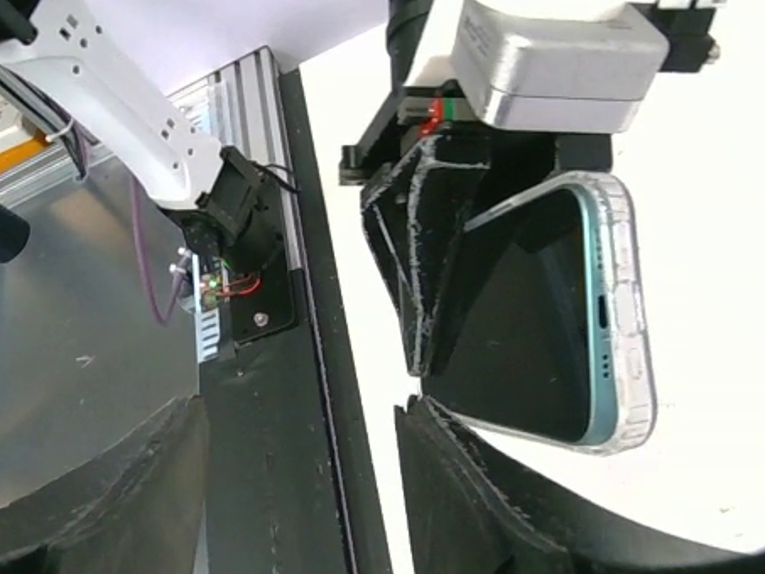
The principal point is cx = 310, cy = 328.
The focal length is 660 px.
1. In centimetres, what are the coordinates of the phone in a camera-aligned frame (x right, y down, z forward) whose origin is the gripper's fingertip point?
[7.1, -0.7, 4.2]
